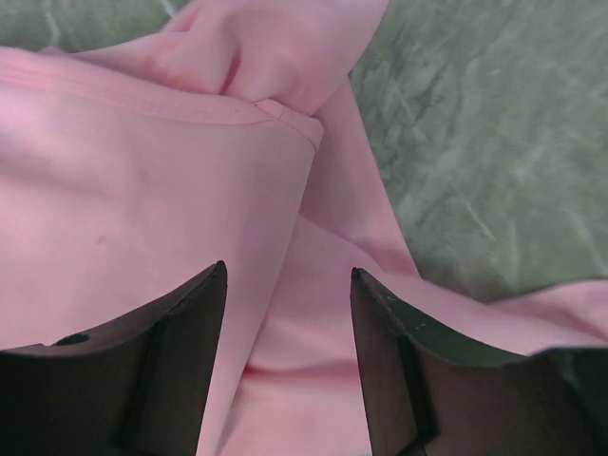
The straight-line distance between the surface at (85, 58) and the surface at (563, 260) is 279 millimetres.
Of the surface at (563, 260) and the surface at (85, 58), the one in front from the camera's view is the surface at (85, 58).
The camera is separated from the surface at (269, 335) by 192 millimetres.
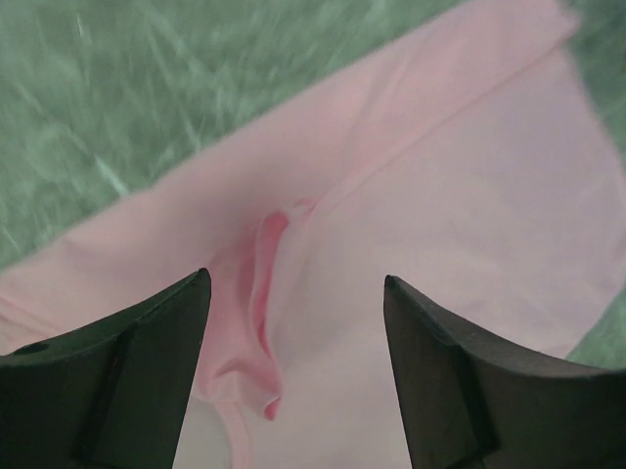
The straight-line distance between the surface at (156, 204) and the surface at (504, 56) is 379 millimetres.
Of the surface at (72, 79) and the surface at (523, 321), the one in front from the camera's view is the surface at (72, 79).
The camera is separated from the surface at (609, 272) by 449 millimetres.
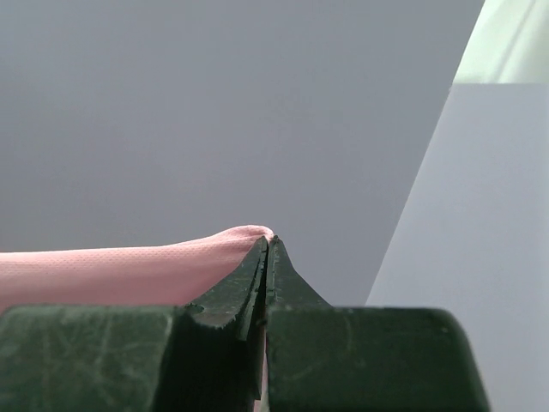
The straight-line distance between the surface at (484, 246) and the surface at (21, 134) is 917 millimetres.
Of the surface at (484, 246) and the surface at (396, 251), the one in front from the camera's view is the surface at (484, 246).
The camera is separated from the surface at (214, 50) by 654 millimetres.
